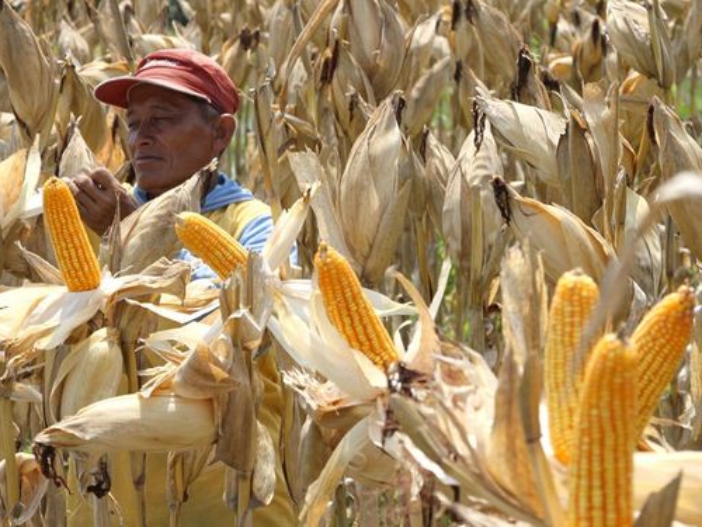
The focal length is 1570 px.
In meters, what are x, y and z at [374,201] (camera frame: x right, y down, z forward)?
(0.04, -0.10, 2.53)

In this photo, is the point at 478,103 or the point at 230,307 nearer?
the point at 230,307

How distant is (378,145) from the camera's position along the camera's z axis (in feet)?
8.52

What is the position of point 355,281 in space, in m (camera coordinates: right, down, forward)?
(0.01, 0.02, 1.84)

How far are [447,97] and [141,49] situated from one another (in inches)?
118

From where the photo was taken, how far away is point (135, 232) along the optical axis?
2525 millimetres

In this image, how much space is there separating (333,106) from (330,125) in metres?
0.46

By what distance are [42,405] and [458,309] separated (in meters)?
1.19

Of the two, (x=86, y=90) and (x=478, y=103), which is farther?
(x=86, y=90)

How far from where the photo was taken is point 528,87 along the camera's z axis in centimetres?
316

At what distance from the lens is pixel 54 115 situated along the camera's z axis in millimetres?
3460

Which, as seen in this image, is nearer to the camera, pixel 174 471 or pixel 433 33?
pixel 174 471

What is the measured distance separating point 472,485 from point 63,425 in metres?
0.71

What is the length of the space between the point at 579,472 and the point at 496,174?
128 cm

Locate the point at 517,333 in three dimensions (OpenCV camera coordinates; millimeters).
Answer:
(173, 73, 1638)

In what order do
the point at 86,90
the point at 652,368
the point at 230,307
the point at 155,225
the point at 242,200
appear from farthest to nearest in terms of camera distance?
the point at 86,90
the point at 242,200
the point at 155,225
the point at 230,307
the point at 652,368

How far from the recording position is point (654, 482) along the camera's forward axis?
5.10 feet

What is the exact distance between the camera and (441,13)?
16.6 ft

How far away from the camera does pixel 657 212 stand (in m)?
1.29

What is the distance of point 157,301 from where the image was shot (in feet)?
7.77

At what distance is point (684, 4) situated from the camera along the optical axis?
17.0ft

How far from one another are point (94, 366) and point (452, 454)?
85cm

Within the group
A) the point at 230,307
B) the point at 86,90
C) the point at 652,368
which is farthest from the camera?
the point at 86,90
